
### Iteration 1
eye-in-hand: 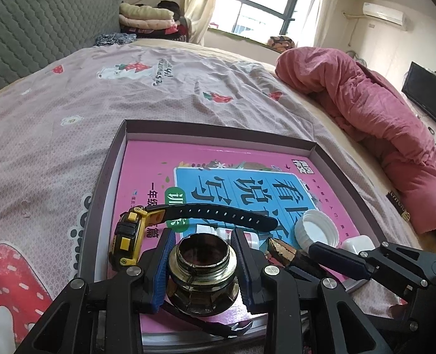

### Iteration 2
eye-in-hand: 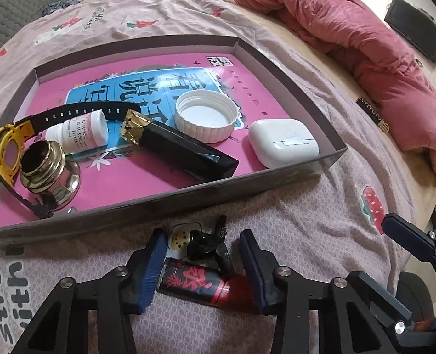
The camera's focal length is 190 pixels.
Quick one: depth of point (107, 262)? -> About 0.097 meters
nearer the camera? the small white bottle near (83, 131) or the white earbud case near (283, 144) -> The small white bottle
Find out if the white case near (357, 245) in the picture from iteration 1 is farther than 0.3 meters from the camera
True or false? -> False
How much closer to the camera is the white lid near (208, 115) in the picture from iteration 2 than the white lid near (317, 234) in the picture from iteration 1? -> 0.024 meters
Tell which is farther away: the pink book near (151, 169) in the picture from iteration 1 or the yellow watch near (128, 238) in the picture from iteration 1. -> The pink book
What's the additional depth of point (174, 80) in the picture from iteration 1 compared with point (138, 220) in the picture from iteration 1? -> About 0.323 meters
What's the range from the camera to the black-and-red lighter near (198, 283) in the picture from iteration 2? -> About 0.101 meters
